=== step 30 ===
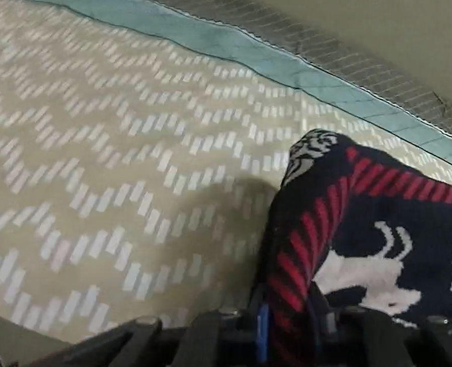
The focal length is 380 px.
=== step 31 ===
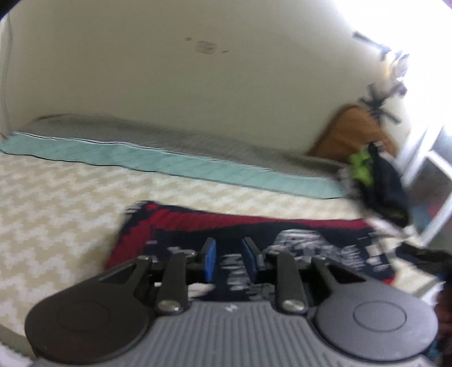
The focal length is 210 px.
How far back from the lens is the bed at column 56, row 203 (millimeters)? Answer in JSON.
{"result_mm": 190}
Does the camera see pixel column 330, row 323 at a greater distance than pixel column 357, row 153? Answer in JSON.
{"result": false}
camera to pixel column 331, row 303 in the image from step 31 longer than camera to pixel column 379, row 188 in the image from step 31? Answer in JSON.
{"result": false}
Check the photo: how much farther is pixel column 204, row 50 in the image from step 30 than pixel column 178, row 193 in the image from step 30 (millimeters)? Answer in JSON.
{"result_mm": 121}
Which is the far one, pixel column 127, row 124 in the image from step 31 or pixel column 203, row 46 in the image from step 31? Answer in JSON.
{"result": "pixel column 127, row 124 in the image from step 31"}
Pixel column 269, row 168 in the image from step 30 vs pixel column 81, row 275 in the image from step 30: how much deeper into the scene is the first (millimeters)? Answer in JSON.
{"result_mm": 88}
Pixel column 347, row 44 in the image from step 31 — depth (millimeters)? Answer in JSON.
{"result_mm": 345}
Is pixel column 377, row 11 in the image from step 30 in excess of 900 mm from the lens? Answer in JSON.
{"result": false}
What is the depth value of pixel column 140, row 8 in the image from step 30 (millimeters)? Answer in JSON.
{"result_mm": 347}
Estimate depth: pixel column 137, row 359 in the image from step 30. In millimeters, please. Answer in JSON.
{"result_mm": 75}
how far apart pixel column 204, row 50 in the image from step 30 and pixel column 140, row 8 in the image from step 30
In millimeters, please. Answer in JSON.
{"result_mm": 96}
